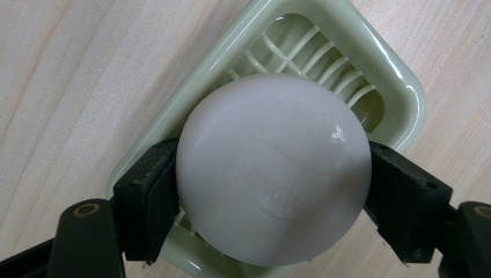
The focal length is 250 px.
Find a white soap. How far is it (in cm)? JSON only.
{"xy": [273, 168], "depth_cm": 7.4}
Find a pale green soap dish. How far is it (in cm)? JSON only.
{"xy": [310, 38], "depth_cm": 11.5}
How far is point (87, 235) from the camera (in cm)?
5.5
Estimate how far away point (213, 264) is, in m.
0.111
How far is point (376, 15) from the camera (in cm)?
12.3
